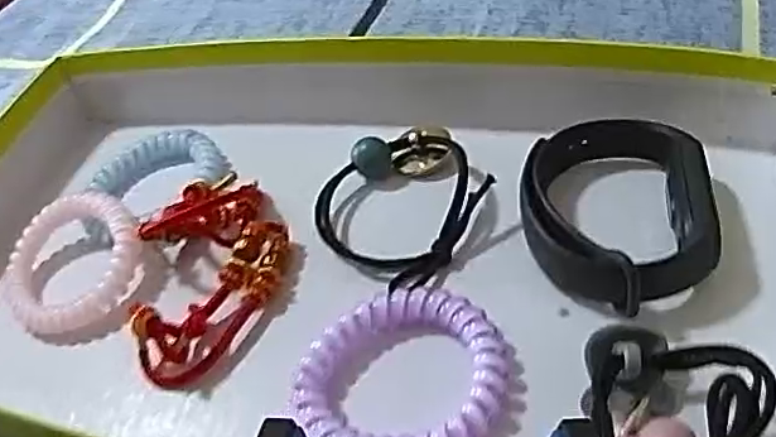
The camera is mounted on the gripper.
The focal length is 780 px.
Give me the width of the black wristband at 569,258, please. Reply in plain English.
The black wristband at 569,258 has a width of 51 mm.

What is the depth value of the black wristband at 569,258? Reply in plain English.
The black wristband at 569,258 appears at a camera distance of 193 mm.

